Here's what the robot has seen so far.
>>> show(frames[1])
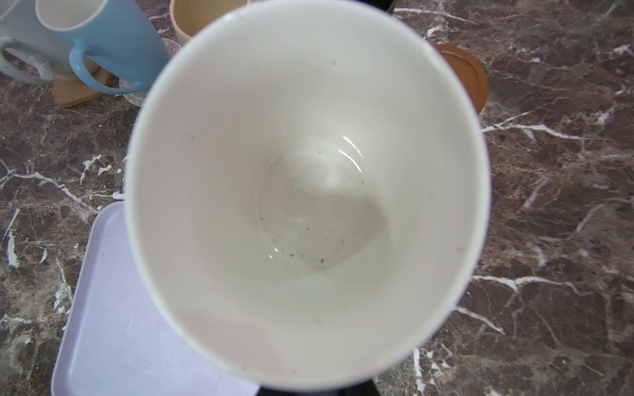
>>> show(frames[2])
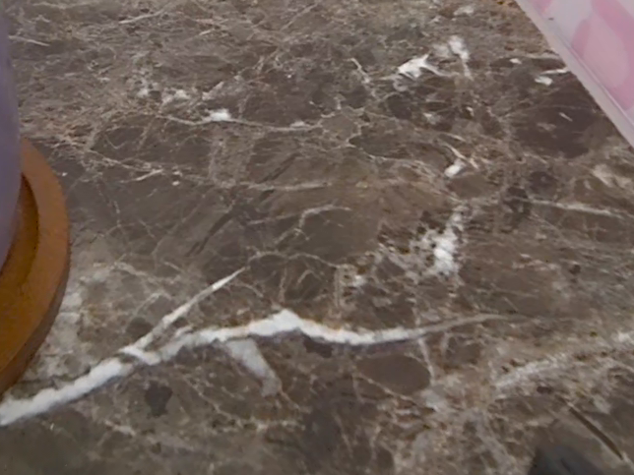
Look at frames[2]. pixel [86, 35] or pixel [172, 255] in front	Pixel [172, 255].
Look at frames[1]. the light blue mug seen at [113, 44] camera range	0.238m.
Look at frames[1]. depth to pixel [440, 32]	0.298m.
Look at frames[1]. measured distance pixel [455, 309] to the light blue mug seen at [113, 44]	0.448m.
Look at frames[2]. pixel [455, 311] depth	0.236m.
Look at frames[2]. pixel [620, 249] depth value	0.268m.
